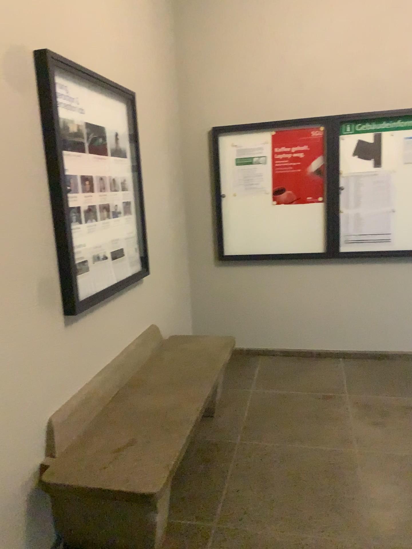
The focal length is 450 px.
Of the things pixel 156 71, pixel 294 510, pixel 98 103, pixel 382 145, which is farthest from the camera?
pixel 382 145

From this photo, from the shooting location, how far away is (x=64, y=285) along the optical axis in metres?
2.01

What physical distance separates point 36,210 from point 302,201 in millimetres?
2458

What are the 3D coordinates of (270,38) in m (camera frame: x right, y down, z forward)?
(0.52, -1.82, 3.60)

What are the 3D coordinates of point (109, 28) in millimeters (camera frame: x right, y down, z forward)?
(-525, -1322, 2496)

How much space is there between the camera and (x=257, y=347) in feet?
13.4

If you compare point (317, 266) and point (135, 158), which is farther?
point (317, 266)

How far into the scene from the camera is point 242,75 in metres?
3.69

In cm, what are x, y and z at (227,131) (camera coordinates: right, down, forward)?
(19, -115, 380)

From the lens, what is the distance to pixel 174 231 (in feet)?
12.2

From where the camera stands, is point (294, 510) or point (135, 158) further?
point (135, 158)

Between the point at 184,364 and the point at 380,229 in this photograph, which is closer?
the point at 184,364

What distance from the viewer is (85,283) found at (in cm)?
221

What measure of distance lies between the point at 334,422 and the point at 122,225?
5.88 feet

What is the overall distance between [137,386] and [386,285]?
2286 mm

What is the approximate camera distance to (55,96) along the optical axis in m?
1.93

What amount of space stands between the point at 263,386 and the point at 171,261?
1.20m

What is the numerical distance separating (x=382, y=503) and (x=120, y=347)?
1.55 meters

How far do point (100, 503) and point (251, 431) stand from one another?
1200mm

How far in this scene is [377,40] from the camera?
343 centimetres

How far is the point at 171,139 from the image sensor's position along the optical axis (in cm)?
364

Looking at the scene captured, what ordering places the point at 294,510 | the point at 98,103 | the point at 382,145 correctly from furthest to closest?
the point at 382,145, the point at 98,103, the point at 294,510

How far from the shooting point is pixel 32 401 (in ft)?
5.86
